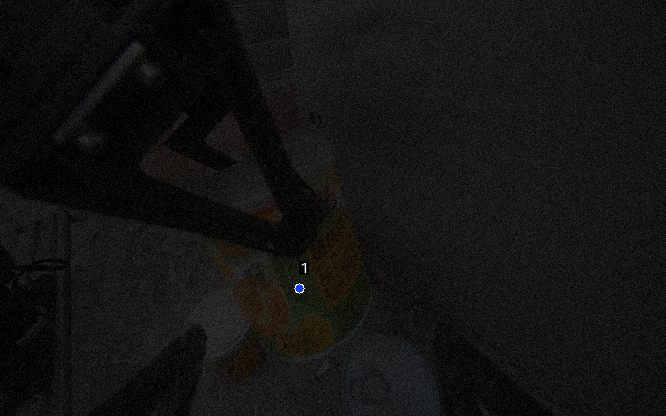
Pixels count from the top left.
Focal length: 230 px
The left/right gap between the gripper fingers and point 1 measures 0.6cm to the left.
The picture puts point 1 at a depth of 10.0cm.
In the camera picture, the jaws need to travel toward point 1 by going up.
